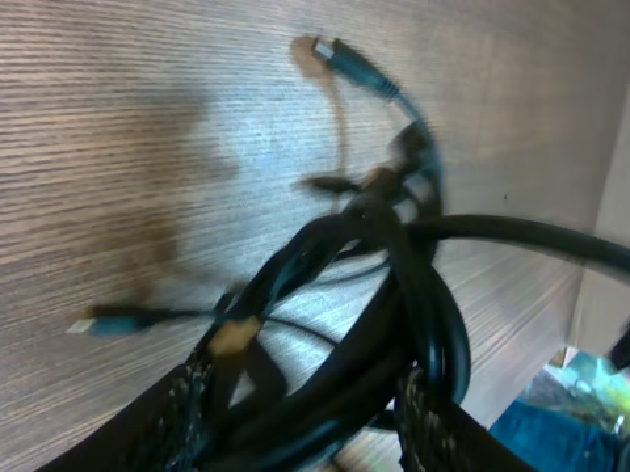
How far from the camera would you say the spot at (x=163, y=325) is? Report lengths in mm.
198mm
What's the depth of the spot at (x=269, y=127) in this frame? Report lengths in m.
0.213m
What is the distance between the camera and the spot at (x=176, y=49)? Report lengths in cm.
17.1cm
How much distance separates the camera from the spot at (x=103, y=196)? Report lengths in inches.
6.5in
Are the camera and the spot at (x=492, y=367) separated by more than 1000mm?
No
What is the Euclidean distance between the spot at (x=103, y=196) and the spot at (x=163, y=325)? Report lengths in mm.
68mm
